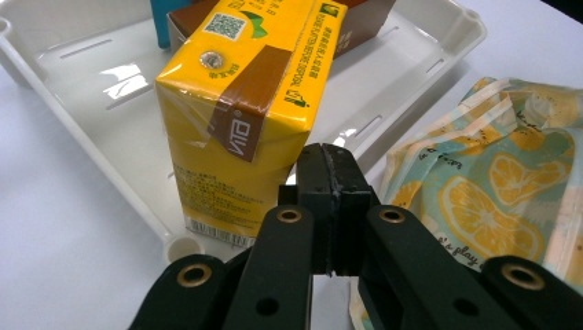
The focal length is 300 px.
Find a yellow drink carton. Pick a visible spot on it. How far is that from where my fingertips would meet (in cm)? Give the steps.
Where the fingertips would meet: at (317, 170), depth ≈ 11.2 cm
Yellow drink carton: at (244, 103), depth ≈ 8.8 cm
Ahead = object depth - fingertip depth = 8.8 - 11.2 = -2.4 cm
Right of the fingertips ≈ -2.4 cm
Down from the fingertips ≈ -2.0 cm
Distance = sqrt(ahead^2 + right^2 + down^2) = sqrt((-2.4)^2 + (-2.4)^2 + (-2.0)^2) = 3.9 cm
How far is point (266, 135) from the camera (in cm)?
9.4
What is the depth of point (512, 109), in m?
0.204
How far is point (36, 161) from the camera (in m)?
0.167
